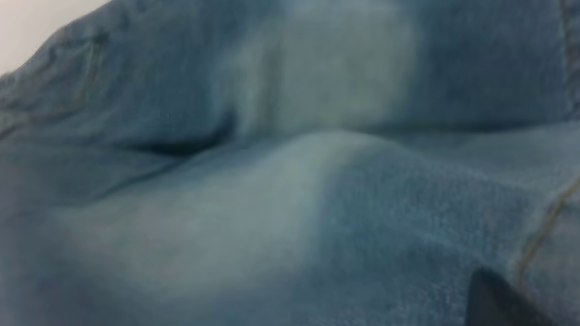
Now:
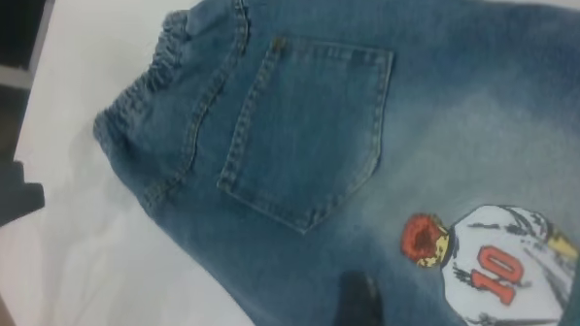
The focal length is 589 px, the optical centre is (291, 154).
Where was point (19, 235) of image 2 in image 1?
out of view
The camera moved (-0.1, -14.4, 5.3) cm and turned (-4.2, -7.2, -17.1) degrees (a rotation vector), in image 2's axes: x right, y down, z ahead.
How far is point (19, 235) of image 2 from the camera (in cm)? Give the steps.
Match in image 1: out of view, so can't triangulate
Depth by eye ≈ 71.7 cm
